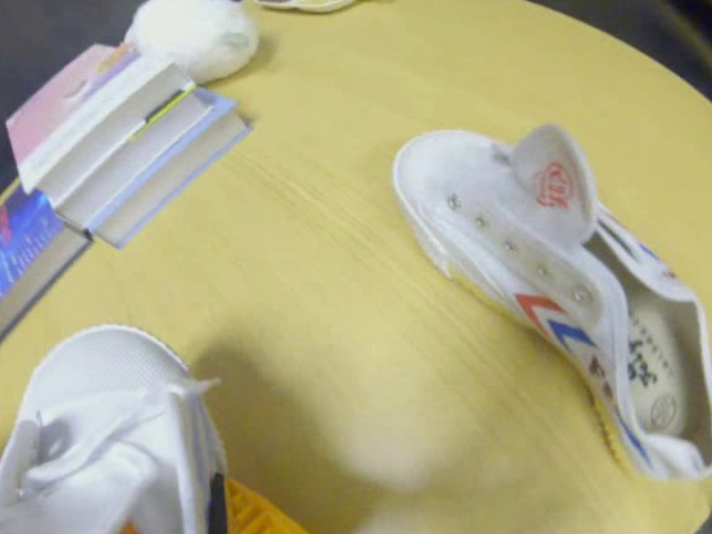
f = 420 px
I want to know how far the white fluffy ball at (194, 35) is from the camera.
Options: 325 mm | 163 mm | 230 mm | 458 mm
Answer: 325 mm
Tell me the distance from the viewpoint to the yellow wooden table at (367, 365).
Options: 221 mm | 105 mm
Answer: 221 mm
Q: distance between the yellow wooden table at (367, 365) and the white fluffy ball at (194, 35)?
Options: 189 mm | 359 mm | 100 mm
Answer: 359 mm
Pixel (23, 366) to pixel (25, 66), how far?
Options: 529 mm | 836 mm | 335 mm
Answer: 529 mm
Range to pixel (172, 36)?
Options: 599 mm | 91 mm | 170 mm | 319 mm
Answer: 319 mm
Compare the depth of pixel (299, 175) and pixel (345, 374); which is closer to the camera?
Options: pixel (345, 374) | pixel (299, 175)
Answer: pixel (345, 374)
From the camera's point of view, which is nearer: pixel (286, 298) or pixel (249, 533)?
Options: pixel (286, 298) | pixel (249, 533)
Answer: pixel (249, 533)
